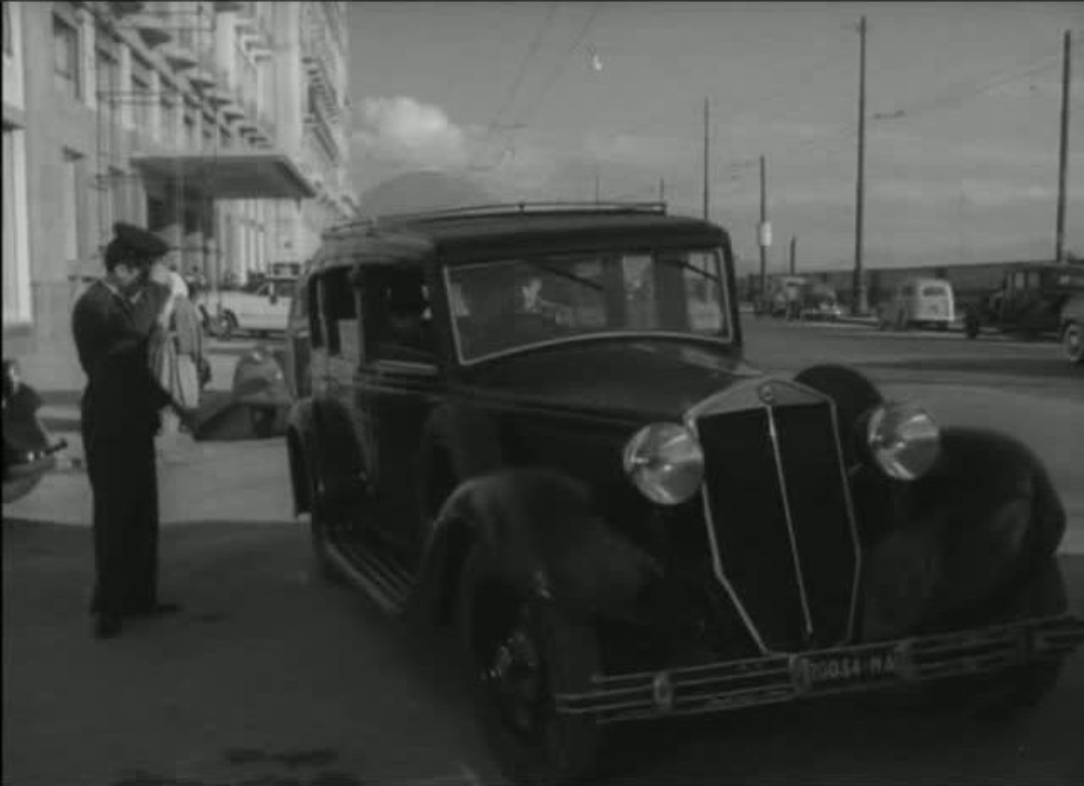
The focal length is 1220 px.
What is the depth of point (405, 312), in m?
5.25
